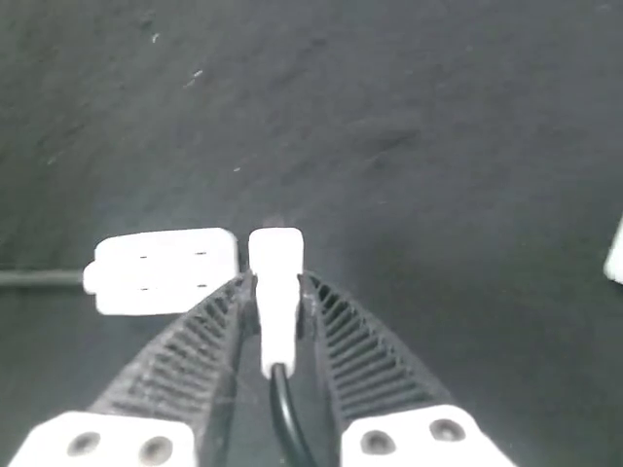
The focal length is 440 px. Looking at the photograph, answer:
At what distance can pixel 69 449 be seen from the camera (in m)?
0.070

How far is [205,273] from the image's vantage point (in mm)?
166

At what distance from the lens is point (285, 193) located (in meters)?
0.187

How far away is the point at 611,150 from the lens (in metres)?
0.188

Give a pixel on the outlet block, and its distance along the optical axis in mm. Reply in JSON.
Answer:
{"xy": [164, 270], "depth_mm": 167}

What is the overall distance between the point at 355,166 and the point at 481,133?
5.6cm

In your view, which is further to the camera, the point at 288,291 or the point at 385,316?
the point at 385,316

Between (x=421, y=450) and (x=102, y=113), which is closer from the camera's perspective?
(x=421, y=450)

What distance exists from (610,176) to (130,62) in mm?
212

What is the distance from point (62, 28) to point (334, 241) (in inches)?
6.09

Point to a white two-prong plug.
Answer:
(275, 255)

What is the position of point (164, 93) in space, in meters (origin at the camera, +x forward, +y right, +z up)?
(0.194, -0.062, 0.058)

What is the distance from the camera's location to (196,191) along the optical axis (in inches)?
7.37

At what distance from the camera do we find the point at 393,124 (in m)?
0.191

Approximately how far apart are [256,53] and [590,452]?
21.1 centimetres

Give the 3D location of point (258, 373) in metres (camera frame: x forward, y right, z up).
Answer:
(0.174, -0.019, -0.058)

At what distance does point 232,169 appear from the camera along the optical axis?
18.8cm

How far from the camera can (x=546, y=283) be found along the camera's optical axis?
0.586 ft
